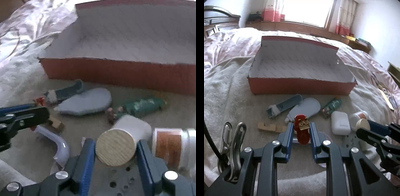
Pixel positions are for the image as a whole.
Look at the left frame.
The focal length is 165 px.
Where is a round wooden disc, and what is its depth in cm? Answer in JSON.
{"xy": [115, 150], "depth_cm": 11.6}
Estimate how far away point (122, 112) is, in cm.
20.5
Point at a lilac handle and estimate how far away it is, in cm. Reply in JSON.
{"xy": [58, 145], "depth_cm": 17.9}
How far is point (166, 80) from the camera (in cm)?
20.8
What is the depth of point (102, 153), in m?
0.116
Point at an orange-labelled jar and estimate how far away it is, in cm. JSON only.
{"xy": [174, 150], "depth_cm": 13.4}
